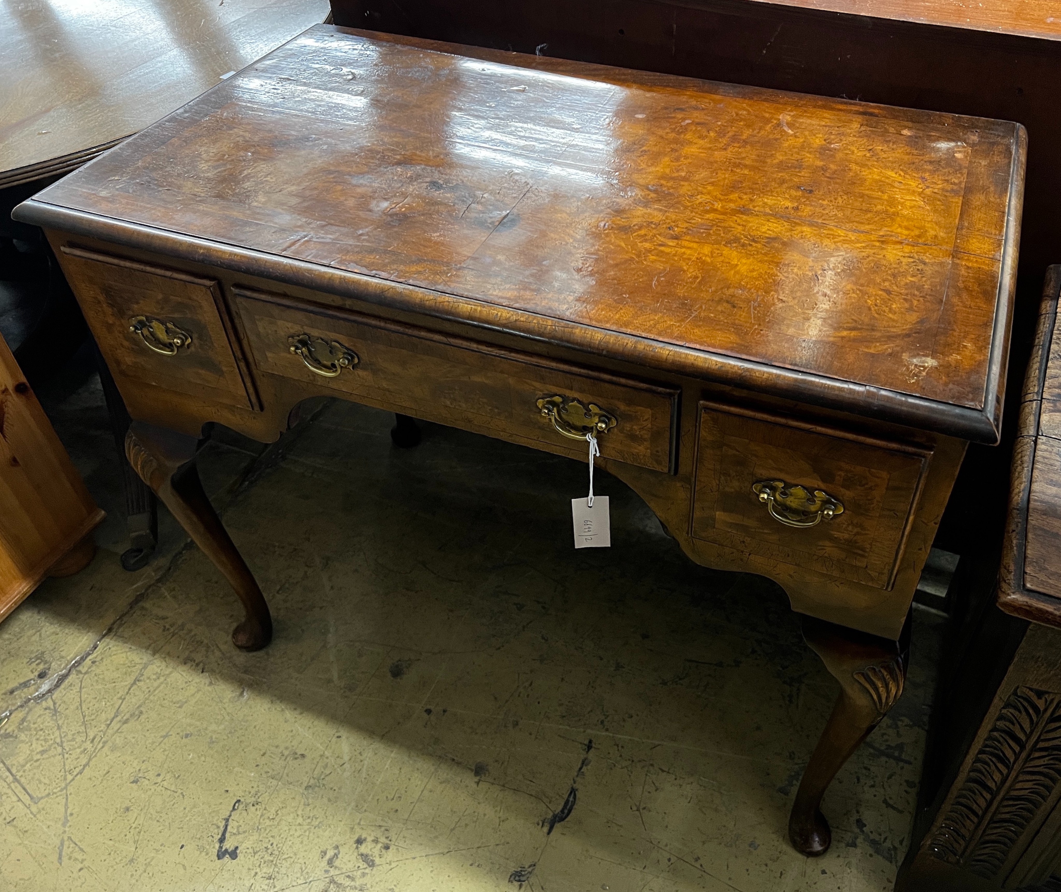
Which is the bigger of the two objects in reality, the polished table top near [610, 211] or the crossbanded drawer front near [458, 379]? The polished table top.
